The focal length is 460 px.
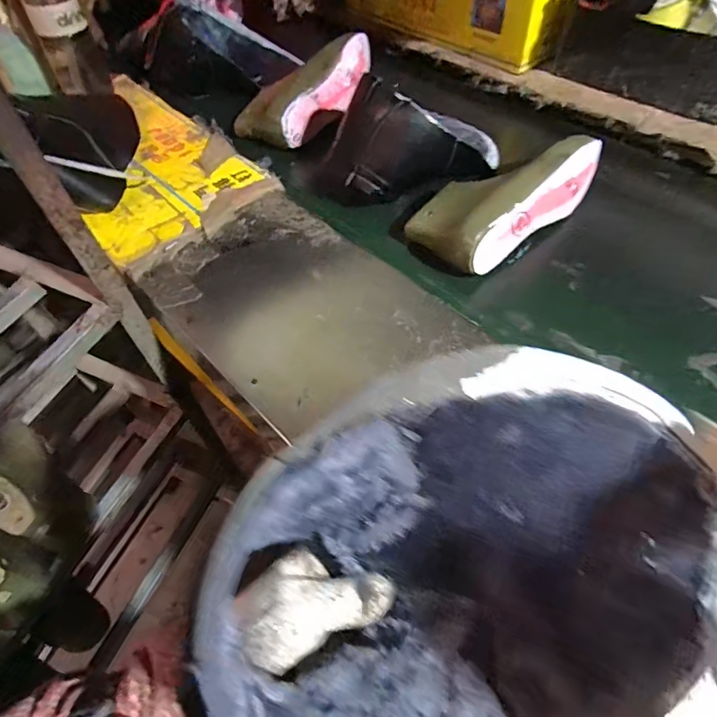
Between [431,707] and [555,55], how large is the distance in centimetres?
88.2

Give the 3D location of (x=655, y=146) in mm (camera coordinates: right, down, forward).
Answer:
(421, -301, 649)

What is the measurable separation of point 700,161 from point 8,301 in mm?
870

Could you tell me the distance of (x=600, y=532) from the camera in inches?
9.23

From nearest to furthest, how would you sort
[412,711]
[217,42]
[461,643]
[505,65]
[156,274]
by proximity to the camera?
[412,711] → [461,643] → [156,274] → [505,65] → [217,42]

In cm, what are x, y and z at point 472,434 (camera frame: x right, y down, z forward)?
(6.0, 4.0, 24.1)

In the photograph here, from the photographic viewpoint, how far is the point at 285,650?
0.26 meters

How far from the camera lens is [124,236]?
0.54 metres

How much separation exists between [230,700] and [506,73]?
88.8 cm

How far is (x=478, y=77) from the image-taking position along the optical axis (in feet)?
2.54

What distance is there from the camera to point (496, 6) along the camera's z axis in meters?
0.71

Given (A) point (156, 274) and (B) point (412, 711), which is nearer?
(B) point (412, 711)

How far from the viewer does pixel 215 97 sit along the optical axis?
2.543 ft

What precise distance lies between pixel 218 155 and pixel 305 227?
0.19m

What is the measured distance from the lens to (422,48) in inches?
32.89

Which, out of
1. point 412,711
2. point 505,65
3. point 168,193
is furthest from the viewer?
point 505,65

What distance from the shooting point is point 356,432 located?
0.21 metres

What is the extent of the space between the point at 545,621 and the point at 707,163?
668mm

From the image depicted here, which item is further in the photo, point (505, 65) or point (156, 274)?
point (505, 65)

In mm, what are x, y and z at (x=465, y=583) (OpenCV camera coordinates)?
(60, 126, 257)

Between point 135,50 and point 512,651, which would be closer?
point 512,651

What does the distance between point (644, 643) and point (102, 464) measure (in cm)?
85.3

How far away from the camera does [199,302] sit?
1.568 feet
